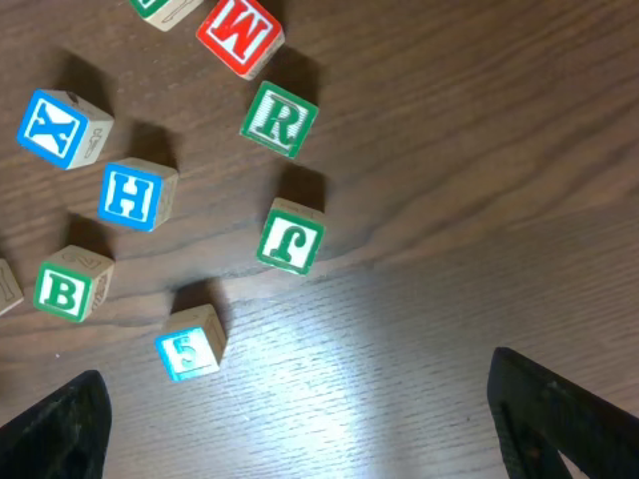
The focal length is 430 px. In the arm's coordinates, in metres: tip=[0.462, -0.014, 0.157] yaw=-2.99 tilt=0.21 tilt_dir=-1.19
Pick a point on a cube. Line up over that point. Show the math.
Cube: at (73, 277)
Spot straight below the gripper: (297, 246)
Gap right in the image: about -0.124 m
Gap up in the image: about -0.021 m
Image right, in the arm's axes = (cos(yaw), sin(yaw)) = (cos(-2.99), sin(-2.99)) = (-0.989, -0.151)
Image up, in the arm's axes = (-sin(yaw), cos(yaw)) = (0.151, -0.989)
Move = gap right * image right + gap up * image up = -0.124 * (-0.989, -0.151) + (-0.021) * (0.151, -0.989) = (0.119, 0.039) m
Goal = tip + move = (0.462, -0.014) + (0.119, 0.039) = (0.581, 0.025) m
Distance to move = sqrt(0.119^2 + 0.039^2) = 0.125 m
Lined up already (within 0.02 m)? 0.125 >= 0.02, so no
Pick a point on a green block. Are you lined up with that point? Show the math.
Green block: at (281, 115)
Spot straight below the gripper: (297, 246)
Gap right in the image: about -0.009 m
Gap up in the image: about 0.066 m
Image right, in the arm's axes = (cos(yaw), sin(yaw)) = (cos(-2.99), sin(-2.99)) = (-0.989, -0.151)
Image up, in the arm's axes = (-sin(yaw), cos(yaw)) = (0.151, -0.989)
Move = gap right * image right + gap up * image up = -0.009 * (-0.989, -0.151) + 0.066 * (0.151, -0.989) = (0.019, -0.064) m
Goal = tip + move = (0.462, -0.014) + (0.019, -0.064) = (0.481, -0.078) m
Distance to move = sqrt(0.019^2 + (-0.064)^2) = 0.067 m
Lined up (within 0.02 m)? 0.067 >= 0.02, so no
